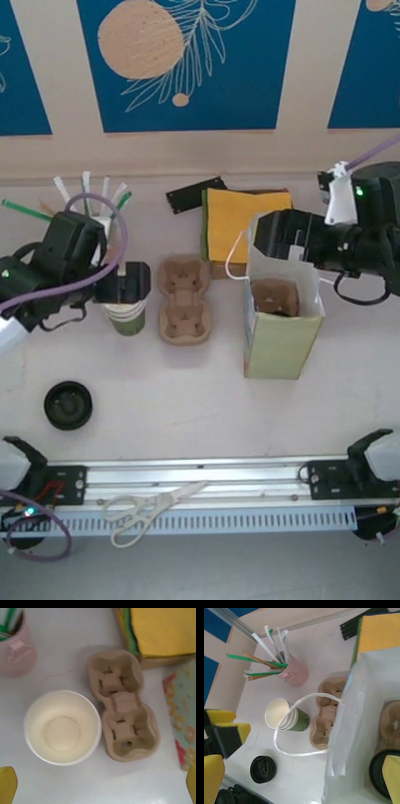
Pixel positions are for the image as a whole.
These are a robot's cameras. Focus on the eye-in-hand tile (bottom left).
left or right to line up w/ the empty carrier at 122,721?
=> Right
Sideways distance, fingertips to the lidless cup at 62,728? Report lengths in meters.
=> Left: 0.065 m
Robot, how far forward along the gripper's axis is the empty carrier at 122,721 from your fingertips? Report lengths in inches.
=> 9.3 in
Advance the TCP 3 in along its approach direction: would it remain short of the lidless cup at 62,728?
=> Yes
